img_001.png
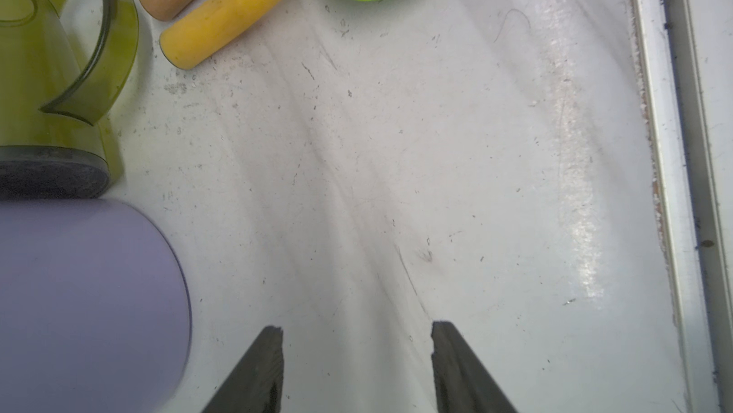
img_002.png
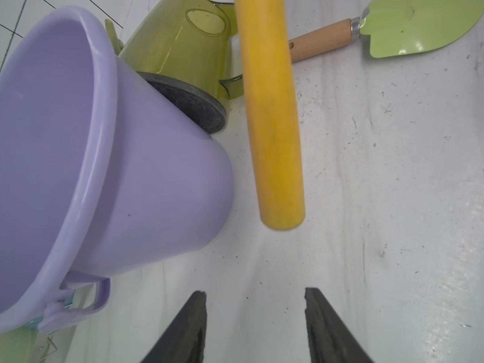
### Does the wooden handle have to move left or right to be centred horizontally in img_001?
Right.

